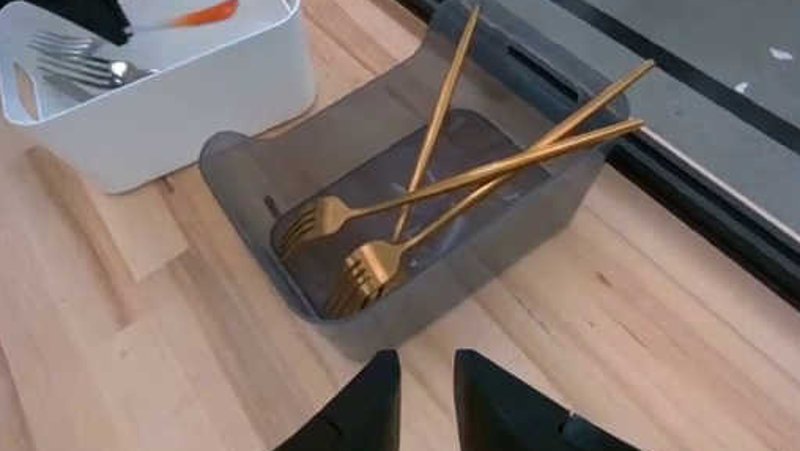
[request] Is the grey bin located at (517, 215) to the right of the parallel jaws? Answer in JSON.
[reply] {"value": true}
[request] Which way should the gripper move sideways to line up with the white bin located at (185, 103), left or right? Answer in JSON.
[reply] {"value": "left"}
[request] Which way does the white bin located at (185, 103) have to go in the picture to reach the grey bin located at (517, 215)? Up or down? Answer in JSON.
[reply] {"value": "down"}
